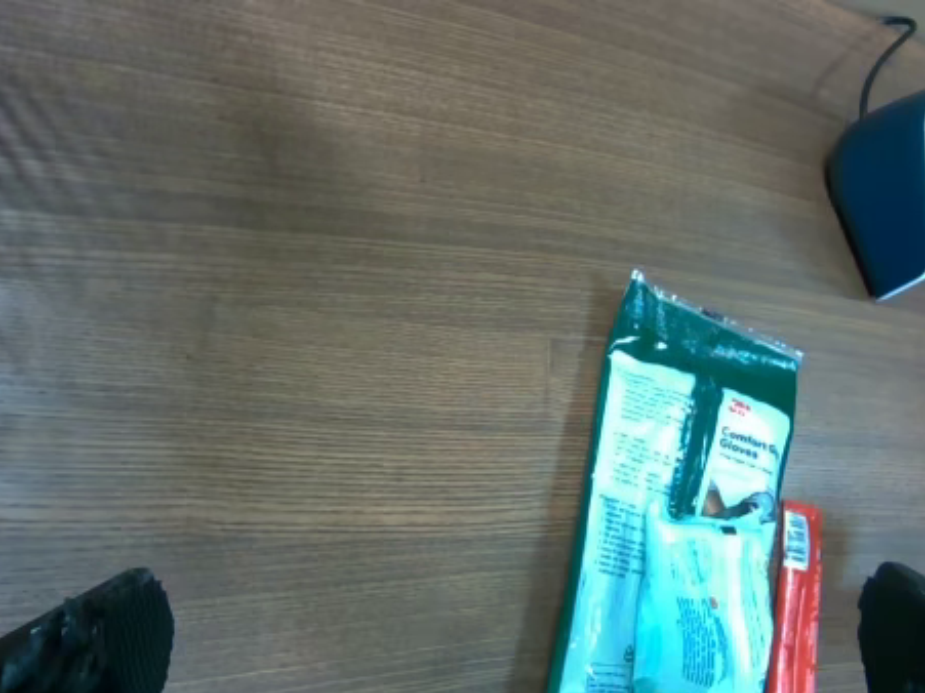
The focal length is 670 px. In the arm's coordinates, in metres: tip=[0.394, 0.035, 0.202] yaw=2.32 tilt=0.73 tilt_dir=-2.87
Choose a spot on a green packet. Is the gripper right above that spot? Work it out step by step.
Green packet: at (700, 378)
Going straight down, the gripper lands at: (325, 528)
Offset right in the image ≈ 0.197 m
Offset up in the image ≈ 0.081 m
Image right, in the arm's axes = (cos(yaw), sin(yaw)) = (cos(2.32), sin(2.32)) = (-0.681, 0.732)
Image up, in the arm's axes = (-sin(yaw), cos(yaw)) = (-0.732, -0.681)
Move = offset right × image right + offset up × image up = 0.197 × (-0.681, 0.732) + 0.081 × (-0.732, -0.681) = (-0.193, 0.089) m
Goal = tip + move = (0.394, 0.035) + (-0.193, 0.089) = (0.201, 0.124) m
Length of the move = √((-0.193)² + 0.089²) = 0.213 m
Lined up (within 0.02 m)? 0.213 ≥ 0.02, so no
